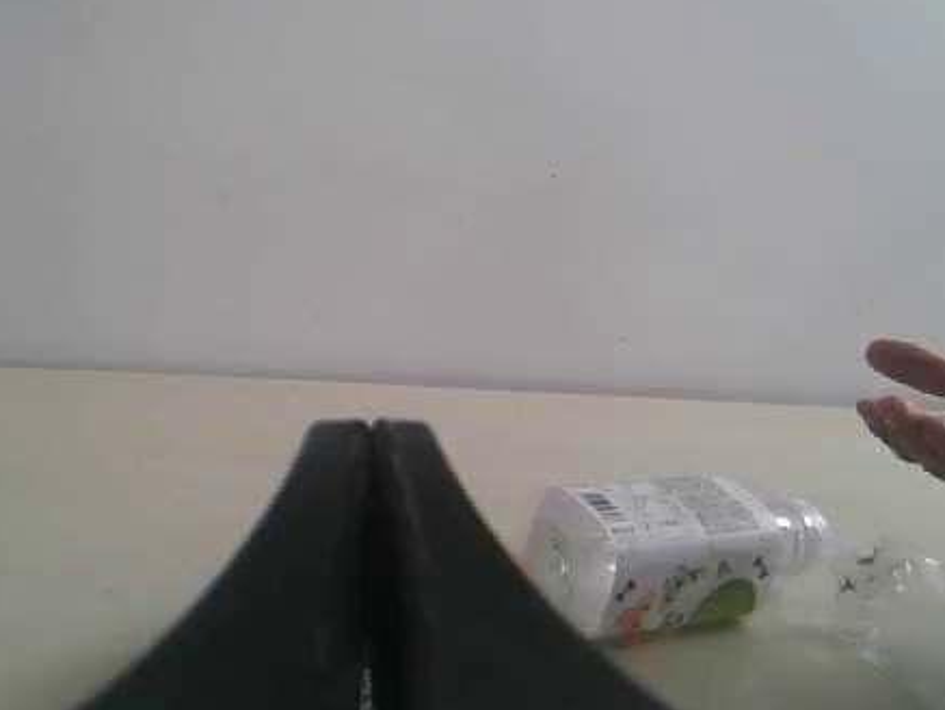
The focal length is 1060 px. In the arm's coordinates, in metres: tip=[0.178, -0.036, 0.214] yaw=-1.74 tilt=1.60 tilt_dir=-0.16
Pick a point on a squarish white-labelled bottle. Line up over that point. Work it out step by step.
Squarish white-labelled bottle: pixel (664, 548)
Going straight down, the gripper lands: below the picture
Gap right in the picture ≈ 0.182 m
Gap up in the picture ≈ 0.327 m
Picture right, in the arm's axes = (cos(yaw), sin(yaw)) = (cos(-1.74), sin(-1.74)) = (-0.168, -0.986)
Picture up, in the arm's axes = (-sin(yaw), cos(yaw)) = (0.986, -0.168)
Move = gap right × picture right + gap up × picture up = 0.182 × (-0.168, -0.986) + 0.327 × (0.986, -0.168) = (0.292, -0.234) m
Target = tip + move = (0.178, -0.036) + (0.292, -0.234) = (0.470, -0.270) m
Distance to move = √(0.292² + (-0.234)²) = 0.374 m
Already lined up (within 0.02 m)? 0.374 ≥ 0.02, so no
